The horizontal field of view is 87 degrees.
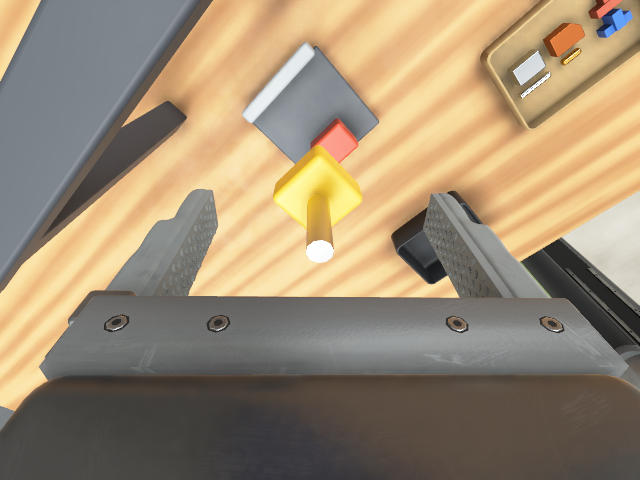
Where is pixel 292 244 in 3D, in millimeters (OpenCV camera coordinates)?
(-45, 7, 550)

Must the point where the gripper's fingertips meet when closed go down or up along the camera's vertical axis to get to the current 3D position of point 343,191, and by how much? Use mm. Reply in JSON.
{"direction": "up", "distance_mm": 20}

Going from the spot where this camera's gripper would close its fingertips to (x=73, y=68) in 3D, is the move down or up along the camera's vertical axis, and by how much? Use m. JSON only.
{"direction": "up", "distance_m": 0.046}

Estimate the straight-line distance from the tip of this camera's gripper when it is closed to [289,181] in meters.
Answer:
0.085

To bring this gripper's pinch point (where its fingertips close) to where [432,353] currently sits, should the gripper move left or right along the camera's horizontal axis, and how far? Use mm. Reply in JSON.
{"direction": "right", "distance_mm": 21}

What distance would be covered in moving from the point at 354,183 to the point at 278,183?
58 millimetres

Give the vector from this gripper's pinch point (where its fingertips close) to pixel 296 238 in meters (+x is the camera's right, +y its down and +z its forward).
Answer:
(-0.039, 0.012, 0.381)

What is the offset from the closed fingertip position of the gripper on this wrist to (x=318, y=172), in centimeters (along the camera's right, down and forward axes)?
(-0.2, -3.2, 7.1)

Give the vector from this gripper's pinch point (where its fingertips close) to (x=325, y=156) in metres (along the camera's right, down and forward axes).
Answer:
(0.003, -0.044, 0.074)

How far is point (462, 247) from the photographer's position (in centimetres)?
12.5

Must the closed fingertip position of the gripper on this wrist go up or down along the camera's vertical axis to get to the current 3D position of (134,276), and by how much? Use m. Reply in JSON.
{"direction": "down", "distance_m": 0.025}

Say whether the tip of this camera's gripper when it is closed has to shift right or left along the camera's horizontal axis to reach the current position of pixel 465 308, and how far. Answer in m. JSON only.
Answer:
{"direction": "right", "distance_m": 0.032}

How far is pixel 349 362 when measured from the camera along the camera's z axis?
0.208ft

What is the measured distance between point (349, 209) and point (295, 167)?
0.051 metres

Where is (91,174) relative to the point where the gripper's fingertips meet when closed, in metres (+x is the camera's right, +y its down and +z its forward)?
(-0.174, -0.035, 0.093)

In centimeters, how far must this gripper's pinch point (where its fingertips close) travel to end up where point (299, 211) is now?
8.9

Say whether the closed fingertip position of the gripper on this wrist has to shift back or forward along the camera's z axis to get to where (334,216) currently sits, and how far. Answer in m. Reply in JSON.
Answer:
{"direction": "forward", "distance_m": 0.091}

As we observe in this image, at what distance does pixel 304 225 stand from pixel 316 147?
5.8 cm

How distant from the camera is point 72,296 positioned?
1.970 ft

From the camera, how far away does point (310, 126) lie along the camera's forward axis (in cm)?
43.7
